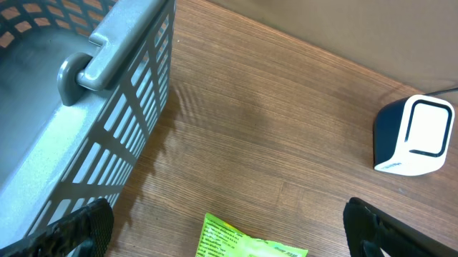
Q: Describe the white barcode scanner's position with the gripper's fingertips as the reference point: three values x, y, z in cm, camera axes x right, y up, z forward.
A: (28.7, 4.6, 26.3)
